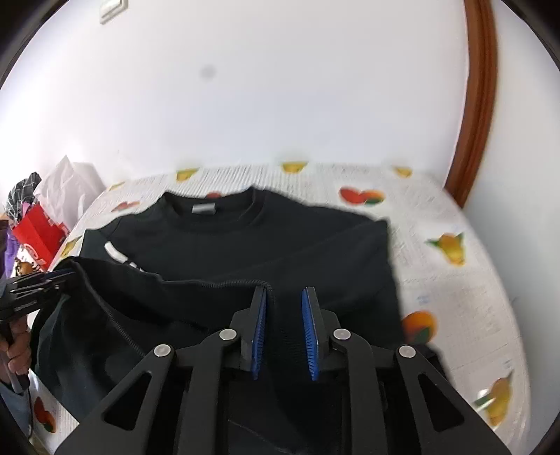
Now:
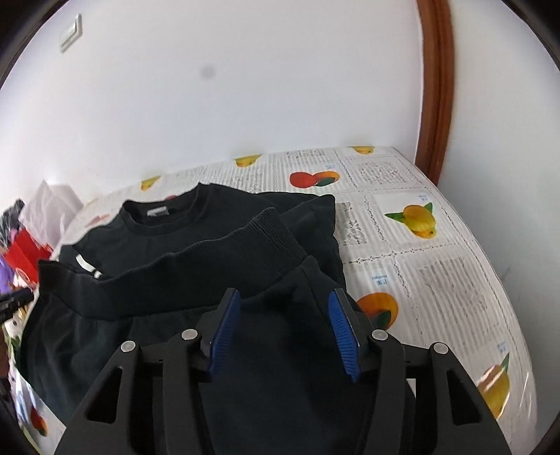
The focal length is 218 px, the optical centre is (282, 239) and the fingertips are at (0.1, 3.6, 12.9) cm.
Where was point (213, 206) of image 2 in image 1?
[269, 213]
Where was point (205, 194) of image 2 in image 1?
[262, 200]
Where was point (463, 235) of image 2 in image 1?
[487, 264]
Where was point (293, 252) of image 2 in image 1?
[357, 271]
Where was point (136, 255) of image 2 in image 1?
[180, 252]
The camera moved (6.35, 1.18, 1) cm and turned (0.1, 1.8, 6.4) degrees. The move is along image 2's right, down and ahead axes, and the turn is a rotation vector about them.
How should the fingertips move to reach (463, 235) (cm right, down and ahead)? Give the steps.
In image 1: (487, 264)
Lens distortion: too large to triangulate
Estimated depth: about 22.0 cm
Right of the camera: about 24.7 cm
Down from the camera: about -0.6 cm
From the fingertips = (right, down, depth) - fingertips = (24.7, -0.6, 22.0) - (0.1, 3.6, 12.9) = (24.6, -4.2, 9.1) cm
Between the fingers? no
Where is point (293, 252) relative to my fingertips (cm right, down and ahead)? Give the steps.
In image 1: (357, 271)
Lens distortion: too large to triangulate
Estimated depth: about 16.7 cm
Right of the camera = (x - centre x) * depth / focal length = (293 - 282) * 16.7 / 218 = 0.8 cm
Down from the camera = (y - centre y) * depth / focal length = (252 - 239) * 16.7 / 218 = 1.0 cm
From the fingertips = (right, down, depth) - fingertips = (0.8, 1.0, 16.7) - (0.1, 3.6, 12.9) = (0.7, -2.6, 3.8) cm
Between the fingers? no
